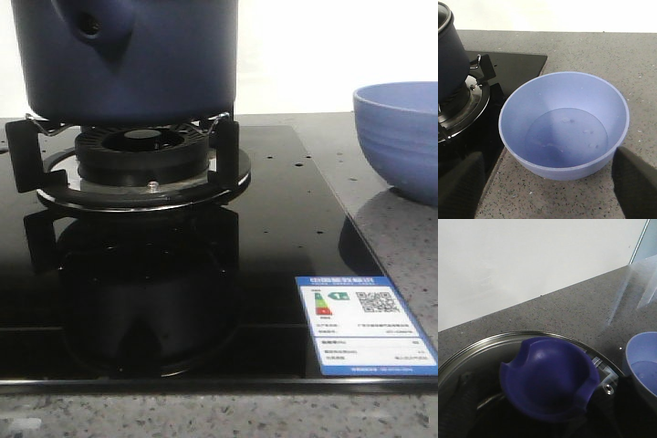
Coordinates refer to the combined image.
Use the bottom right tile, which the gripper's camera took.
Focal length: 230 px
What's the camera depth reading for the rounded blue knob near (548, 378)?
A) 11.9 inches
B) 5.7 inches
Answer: B
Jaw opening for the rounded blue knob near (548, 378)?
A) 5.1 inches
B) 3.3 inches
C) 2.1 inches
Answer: C
